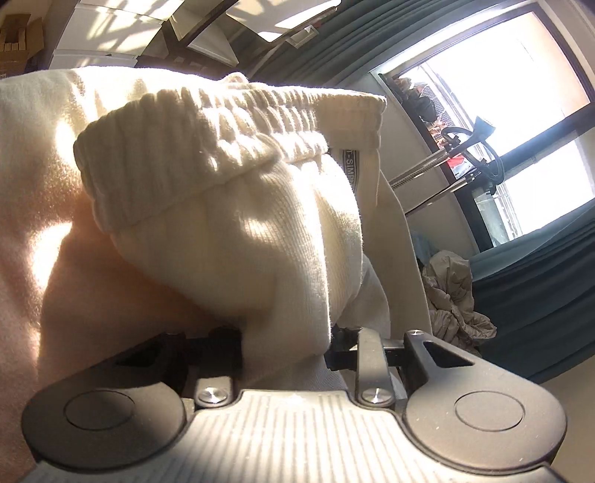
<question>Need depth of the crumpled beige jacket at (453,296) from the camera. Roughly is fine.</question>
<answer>around 118 cm</answer>
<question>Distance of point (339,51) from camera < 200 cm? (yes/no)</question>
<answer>yes</answer>
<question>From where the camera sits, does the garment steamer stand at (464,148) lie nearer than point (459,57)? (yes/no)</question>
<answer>yes</answer>
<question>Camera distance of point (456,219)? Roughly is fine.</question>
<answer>around 137 cm</answer>
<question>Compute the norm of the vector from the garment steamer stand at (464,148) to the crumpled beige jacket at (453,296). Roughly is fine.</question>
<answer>around 70 cm</answer>
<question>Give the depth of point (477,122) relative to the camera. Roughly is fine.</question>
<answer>around 90 cm</answer>
